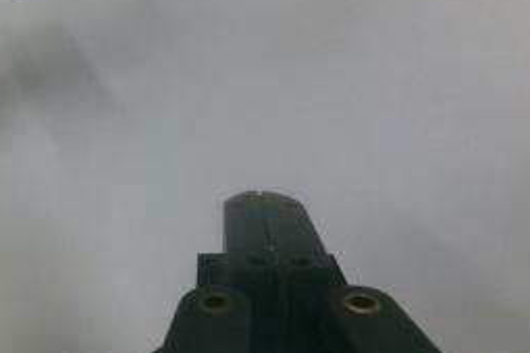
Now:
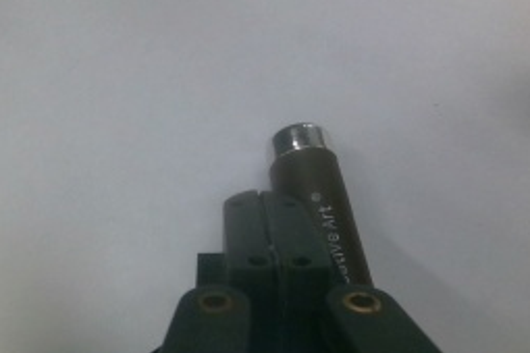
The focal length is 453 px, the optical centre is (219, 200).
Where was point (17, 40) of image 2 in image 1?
[199, 85]
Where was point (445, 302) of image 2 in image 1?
out of view
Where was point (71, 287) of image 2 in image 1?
hidden
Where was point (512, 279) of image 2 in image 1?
out of view
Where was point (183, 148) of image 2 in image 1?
[333, 180]
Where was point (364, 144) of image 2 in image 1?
[480, 191]
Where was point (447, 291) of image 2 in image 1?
out of view
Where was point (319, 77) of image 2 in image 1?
[444, 134]
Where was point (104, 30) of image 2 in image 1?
[268, 82]
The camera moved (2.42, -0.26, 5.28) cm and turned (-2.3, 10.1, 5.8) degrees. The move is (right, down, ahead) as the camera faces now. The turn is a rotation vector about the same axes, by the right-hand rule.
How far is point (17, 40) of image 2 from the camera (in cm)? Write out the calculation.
Same point in image 1: (199, 85)
Lens distortion: small
With the camera's turn undone = (199, 85) rotated by (2.3, -10.1, -5.8) degrees = (104, 69)
Shift in x = 104 - 17 = 87 px
Pixels from centre = 104 - 219 = -115 px
Depth = (focal length * move right - pixels from centre * move ahead) / shift = (453 * 2.42 - (-115) * 5.28) / 87 = (1096.26 - (-607.2)) / 87 = 1703.46 / 87 = 19.6 cm
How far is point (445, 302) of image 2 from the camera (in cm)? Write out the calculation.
Same point in image 1: out of view, so can't triangulate
Depth: about 10.8 cm
